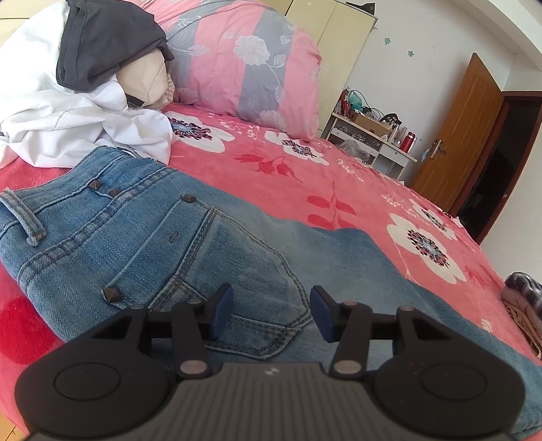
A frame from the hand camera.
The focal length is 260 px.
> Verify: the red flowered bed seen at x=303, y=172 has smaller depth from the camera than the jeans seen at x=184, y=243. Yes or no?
No
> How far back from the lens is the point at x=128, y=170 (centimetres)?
It's about 20 centimetres away.
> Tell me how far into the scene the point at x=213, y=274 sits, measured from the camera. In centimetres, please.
16 centimetres.
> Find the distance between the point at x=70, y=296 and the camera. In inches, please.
Somewhere near 4 inches.
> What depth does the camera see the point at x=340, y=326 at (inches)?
Maybe 4 inches.
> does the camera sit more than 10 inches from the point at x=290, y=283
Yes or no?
No
